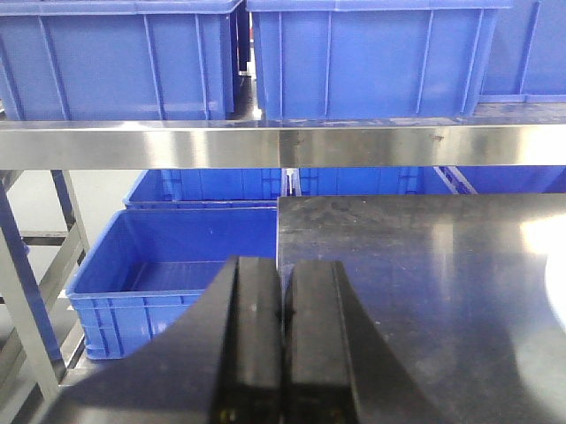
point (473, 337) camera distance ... 0.385 metres
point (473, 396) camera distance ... 0.335 metres
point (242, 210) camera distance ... 1.120 metres
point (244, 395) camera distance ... 0.076 metres
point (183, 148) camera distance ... 0.598 metres
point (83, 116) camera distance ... 0.625 metres
